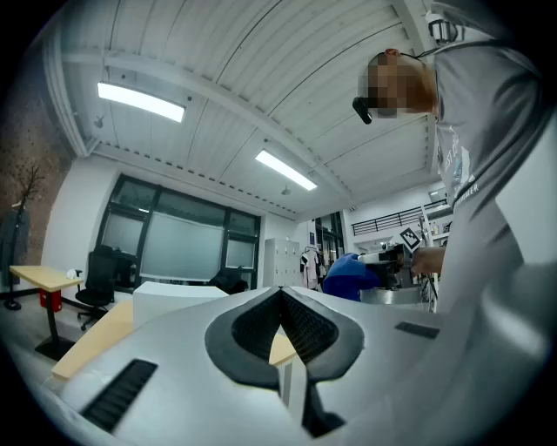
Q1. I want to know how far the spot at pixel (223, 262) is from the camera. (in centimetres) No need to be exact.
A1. That's 288cm.

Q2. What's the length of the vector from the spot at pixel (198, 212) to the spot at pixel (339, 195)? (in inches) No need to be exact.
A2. Roughly 143in.

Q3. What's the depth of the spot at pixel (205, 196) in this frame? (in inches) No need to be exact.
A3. Roughly 111in.

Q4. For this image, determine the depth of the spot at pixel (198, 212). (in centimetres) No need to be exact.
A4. 290cm.

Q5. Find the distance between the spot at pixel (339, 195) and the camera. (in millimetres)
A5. The spot at pixel (339, 195) sits about 3326mm away.

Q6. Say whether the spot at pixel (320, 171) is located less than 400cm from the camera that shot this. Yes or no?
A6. yes

